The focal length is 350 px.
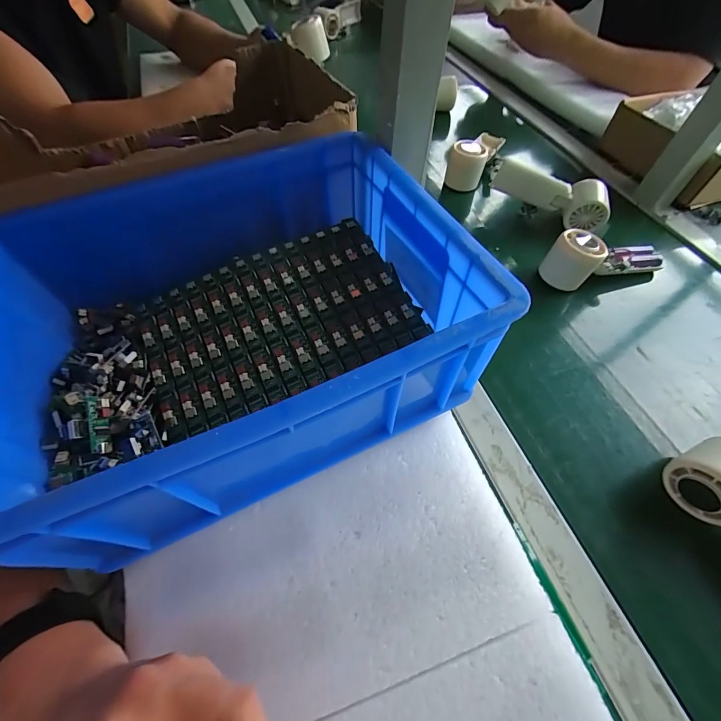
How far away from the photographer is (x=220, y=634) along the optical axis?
0.227 metres

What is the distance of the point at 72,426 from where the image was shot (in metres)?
0.233

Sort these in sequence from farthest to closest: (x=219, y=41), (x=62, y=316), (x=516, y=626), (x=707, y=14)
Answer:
(x=707, y=14) → (x=219, y=41) → (x=62, y=316) → (x=516, y=626)

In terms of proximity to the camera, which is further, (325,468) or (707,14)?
(707,14)

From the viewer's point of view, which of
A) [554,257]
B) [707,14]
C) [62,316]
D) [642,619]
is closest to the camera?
[642,619]

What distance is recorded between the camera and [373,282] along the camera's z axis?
31.2 centimetres

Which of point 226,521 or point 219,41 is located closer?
point 226,521

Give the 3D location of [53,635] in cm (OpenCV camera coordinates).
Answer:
(-19.0, 17.1, 21.7)

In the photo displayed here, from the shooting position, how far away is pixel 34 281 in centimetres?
30.1

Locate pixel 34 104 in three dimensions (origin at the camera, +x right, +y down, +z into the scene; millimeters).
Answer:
(-501, -393, 539)

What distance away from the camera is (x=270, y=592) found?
0.781ft

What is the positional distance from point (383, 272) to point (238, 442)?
0.667ft

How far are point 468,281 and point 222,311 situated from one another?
20.4cm

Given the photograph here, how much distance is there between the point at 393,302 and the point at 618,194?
0.523 m

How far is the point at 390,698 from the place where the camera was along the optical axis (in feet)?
0.688

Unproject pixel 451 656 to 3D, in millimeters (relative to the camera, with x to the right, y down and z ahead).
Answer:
(57, 185, 220)

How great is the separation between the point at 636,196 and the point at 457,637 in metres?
0.656

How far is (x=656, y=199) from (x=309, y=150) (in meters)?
0.537

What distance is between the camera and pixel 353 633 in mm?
227

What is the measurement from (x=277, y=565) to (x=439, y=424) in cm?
16.5

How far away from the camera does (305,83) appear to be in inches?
18.70

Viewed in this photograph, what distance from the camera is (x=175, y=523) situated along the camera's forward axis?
0.807ft

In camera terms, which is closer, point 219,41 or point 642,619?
point 642,619
